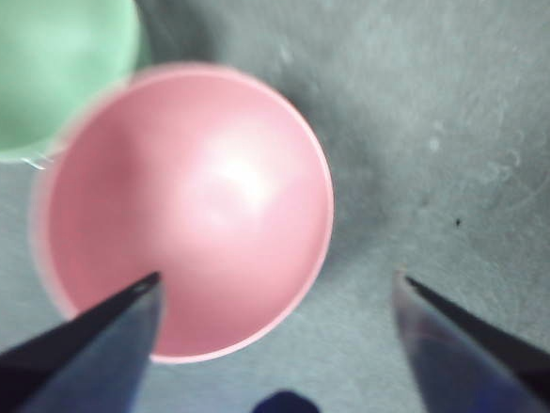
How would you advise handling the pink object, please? Grip it gently by the rim and keep it level so that it doesn't tip or knock its neighbour.
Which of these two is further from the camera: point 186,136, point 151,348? point 186,136
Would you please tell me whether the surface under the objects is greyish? Yes, the surface is grey with some small marks on it.
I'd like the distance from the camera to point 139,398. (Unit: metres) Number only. 0.290
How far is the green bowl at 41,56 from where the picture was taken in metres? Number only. 0.323
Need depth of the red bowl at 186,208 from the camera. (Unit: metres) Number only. 0.284
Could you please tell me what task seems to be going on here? The gripper seems to be moving in to pick up or place a bowl.
